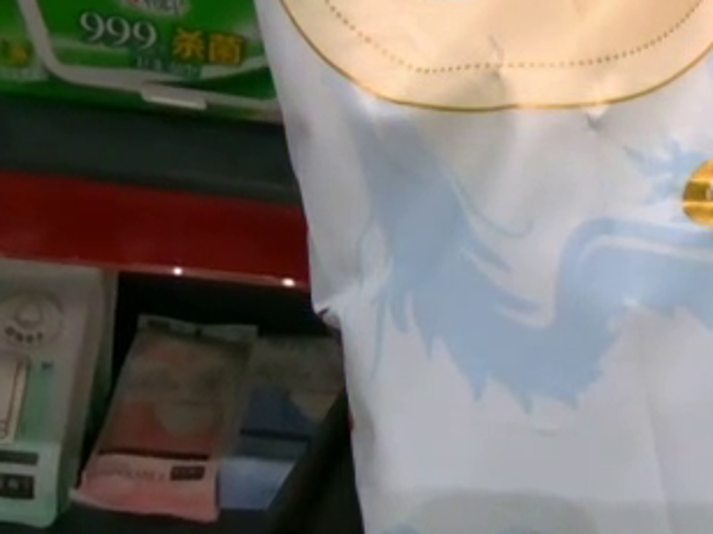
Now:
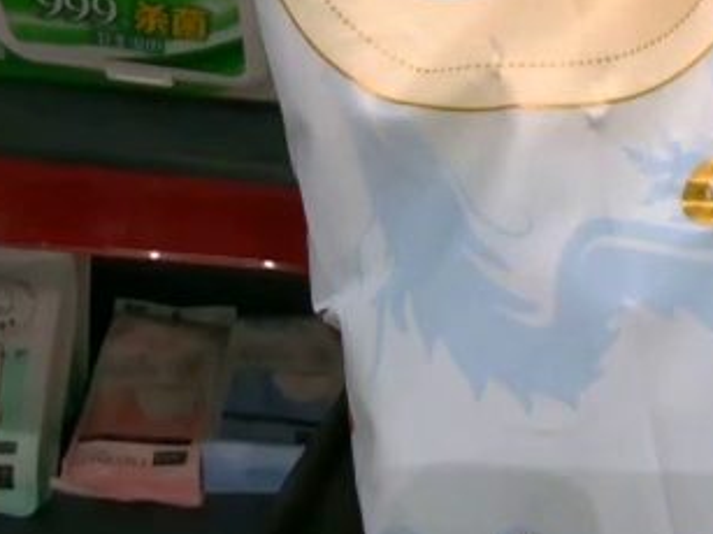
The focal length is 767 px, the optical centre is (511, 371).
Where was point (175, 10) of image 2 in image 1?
[211, 37]
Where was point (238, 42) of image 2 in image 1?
[266, 67]
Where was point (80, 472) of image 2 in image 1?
[99, 485]
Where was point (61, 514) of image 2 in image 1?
[79, 525]
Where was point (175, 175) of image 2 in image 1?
[206, 194]
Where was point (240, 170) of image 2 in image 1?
[268, 191]
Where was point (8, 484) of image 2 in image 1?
[28, 494]
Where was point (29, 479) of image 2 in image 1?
[49, 490]
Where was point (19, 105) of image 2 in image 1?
[59, 125]
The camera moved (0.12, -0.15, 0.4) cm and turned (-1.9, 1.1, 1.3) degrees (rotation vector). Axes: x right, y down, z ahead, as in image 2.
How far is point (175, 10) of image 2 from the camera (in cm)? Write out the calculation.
Match in image 1: (211, 37)
Lens distortion: small
Corrected for the turn = (211, 37) rotated by (1.9, -1.1, -1.3) degrees = (181, 11)
Disparity in x = 181 - 175 = 6 px, too small to triangulate
Estimated depth ≈ 32.4 cm
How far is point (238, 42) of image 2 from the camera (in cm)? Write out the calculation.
Match in image 1: (266, 67)
Lens distortion: small
Corrected for the turn = (266, 67) rotated by (1.9, -1.1, -1.3) degrees = (239, 41)
Disparity in x = 239 - 238 = 1 px, too small to triangulate
Estimated depth ≈ 33.7 cm
